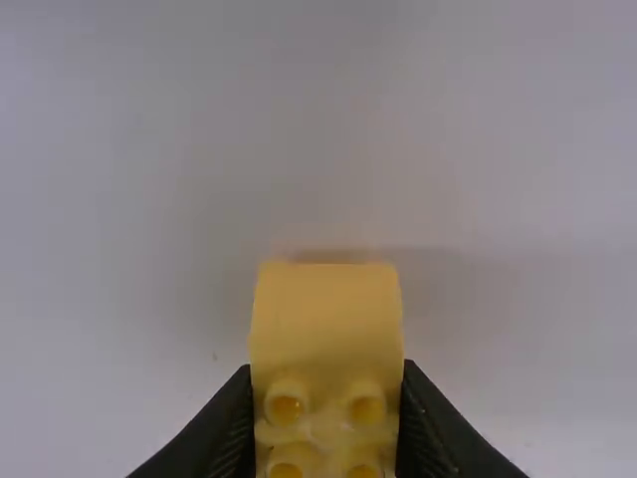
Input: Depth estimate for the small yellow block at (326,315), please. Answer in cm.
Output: That's 8.3 cm.
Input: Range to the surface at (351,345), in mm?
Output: Around 82 mm.
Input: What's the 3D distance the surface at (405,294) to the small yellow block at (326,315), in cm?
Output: That's roughly 3.5 cm.
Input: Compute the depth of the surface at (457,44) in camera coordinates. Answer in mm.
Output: 82 mm, roughly.
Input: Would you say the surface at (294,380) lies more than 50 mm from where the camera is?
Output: Yes.
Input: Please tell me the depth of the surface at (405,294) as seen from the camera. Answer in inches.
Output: About 4.4 in.
